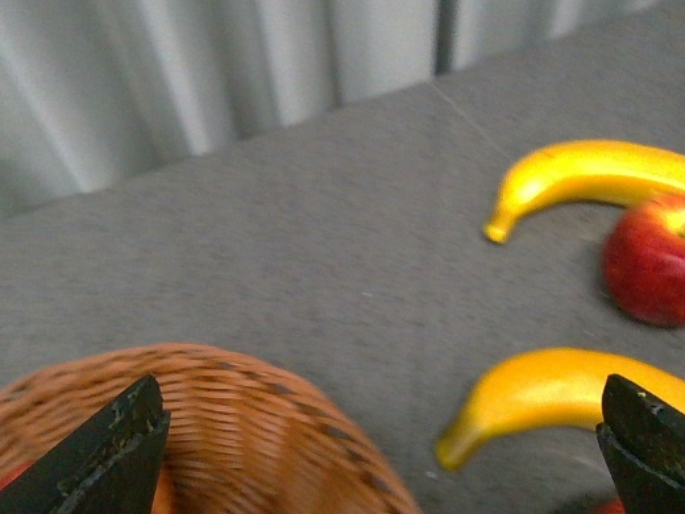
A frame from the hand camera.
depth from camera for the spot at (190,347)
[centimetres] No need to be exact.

I'd estimate 24 cm.

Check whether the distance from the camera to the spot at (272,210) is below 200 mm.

no

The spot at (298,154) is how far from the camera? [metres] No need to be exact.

I'd say 0.45 m.

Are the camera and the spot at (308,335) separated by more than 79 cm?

no

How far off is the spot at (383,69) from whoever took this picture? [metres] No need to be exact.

About 0.49 m.

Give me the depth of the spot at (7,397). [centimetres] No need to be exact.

The spot at (7,397) sits about 23 cm away.

